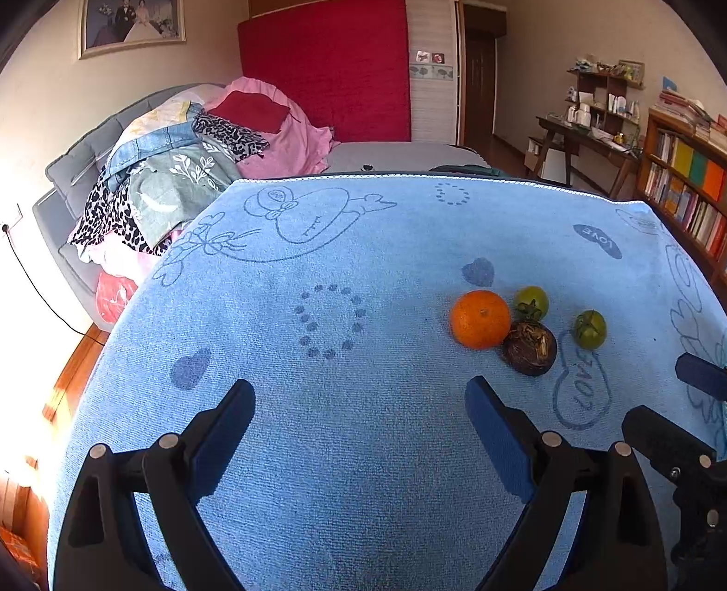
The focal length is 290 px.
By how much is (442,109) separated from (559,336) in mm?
3360

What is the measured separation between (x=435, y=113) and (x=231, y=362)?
3397 millimetres

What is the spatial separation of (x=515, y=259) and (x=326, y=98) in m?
2.983

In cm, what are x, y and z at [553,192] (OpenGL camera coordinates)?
(31.8, 17.4, -37.8)

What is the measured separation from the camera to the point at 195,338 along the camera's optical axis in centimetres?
18.8

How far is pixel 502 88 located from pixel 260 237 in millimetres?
5401

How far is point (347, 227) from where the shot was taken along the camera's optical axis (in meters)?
0.281

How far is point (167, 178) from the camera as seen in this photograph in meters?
0.657

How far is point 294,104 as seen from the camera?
5.528 feet

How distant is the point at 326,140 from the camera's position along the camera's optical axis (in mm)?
1806

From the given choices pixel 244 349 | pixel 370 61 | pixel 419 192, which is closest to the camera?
pixel 244 349

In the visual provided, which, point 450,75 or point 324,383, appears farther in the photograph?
point 450,75

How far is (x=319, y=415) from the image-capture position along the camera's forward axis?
150 mm

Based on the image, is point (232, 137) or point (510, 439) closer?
point (510, 439)

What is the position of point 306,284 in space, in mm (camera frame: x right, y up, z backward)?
(-46, 9, -229)

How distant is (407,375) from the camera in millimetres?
167

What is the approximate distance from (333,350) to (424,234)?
15.4cm

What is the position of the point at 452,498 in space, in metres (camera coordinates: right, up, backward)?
(0.046, -0.103, -0.114)

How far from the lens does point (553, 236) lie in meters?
0.279

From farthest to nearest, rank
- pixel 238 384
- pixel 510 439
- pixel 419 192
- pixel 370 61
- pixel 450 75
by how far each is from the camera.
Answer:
pixel 450 75 > pixel 370 61 > pixel 419 192 > pixel 238 384 > pixel 510 439

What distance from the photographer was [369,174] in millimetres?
413

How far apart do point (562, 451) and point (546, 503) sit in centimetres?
2.2

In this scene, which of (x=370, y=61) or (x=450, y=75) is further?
(x=450, y=75)
